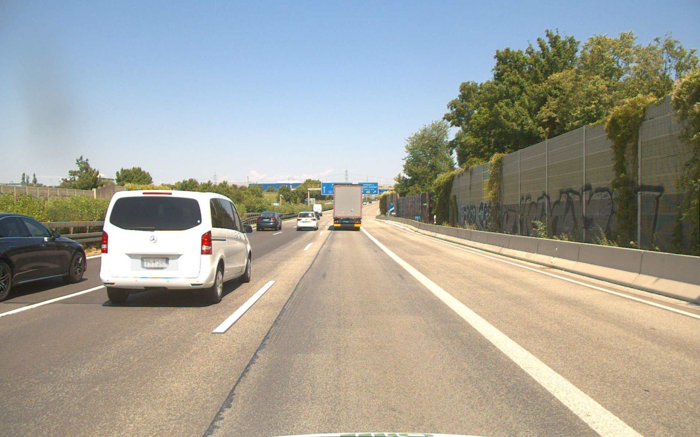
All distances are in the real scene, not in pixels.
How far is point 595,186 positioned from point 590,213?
1032 millimetres

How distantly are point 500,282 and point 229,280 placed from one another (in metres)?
6.23

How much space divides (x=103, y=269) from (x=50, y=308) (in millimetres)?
2165

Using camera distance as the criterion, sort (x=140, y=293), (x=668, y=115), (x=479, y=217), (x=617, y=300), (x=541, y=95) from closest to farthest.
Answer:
(x=140, y=293) < (x=617, y=300) < (x=668, y=115) < (x=541, y=95) < (x=479, y=217)

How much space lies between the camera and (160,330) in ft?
25.1

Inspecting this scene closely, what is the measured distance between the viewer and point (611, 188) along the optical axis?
19.2 m

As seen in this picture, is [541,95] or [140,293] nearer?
[140,293]

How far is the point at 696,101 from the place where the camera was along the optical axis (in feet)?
45.8

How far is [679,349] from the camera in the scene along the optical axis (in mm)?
6894

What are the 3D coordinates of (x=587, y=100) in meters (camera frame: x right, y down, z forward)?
(10.21, -4.81, 25.93)

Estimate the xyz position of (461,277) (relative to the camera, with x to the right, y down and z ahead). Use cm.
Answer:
(264, 148, 1467)

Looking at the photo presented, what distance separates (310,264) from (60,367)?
12.1 meters

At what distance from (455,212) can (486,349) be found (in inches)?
1554

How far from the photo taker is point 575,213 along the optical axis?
2240cm

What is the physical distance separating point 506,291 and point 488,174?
24.4m

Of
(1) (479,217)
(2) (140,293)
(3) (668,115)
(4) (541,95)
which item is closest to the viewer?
(2) (140,293)

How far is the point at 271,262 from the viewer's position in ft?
60.3

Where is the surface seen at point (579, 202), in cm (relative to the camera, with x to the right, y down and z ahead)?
(834, -44, 2189)

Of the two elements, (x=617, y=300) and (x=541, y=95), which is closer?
(x=617, y=300)

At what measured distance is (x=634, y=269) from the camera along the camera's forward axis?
1372 cm

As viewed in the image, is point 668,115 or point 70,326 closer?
point 70,326

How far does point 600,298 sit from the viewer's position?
11.2 meters

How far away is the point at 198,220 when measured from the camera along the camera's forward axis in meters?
8.18
